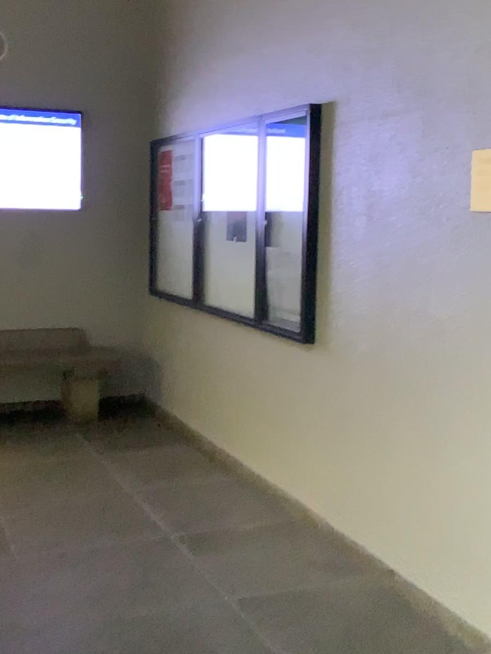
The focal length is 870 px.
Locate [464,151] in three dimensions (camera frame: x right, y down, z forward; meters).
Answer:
(0.76, -0.62, 3.06)

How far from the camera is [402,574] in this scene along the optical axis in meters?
3.52

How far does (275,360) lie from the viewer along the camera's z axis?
4.55 meters

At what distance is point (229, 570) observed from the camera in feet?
12.1

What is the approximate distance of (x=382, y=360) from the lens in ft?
11.8

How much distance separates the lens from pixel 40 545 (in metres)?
3.86

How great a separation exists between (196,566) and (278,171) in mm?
1938

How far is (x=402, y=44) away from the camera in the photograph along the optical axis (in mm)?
3364

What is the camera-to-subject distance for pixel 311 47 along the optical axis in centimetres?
403

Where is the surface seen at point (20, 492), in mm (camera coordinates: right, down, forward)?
(-1165, 852, 4525)

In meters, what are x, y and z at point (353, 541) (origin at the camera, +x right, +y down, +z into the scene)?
(0.46, 0.92, 3.86)

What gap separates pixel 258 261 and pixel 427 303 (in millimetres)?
1474

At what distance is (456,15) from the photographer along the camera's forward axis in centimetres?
306

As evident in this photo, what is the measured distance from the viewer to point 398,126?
11.2ft
